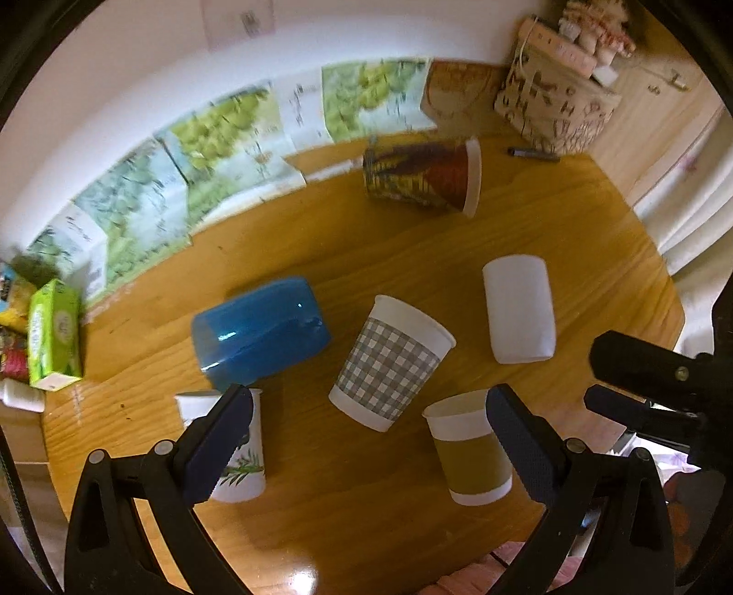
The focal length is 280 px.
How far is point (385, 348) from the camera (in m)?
0.184
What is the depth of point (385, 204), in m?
0.296
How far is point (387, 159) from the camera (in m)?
0.244
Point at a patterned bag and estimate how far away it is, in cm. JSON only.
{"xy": [558, 105], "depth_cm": 26.0}
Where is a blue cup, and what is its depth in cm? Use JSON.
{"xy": [261, 332], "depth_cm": 19.4}
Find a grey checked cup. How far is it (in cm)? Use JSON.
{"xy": [389, 361], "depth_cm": 18.1}
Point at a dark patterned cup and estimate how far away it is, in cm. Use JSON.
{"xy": [423, 175], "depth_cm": 24.0}
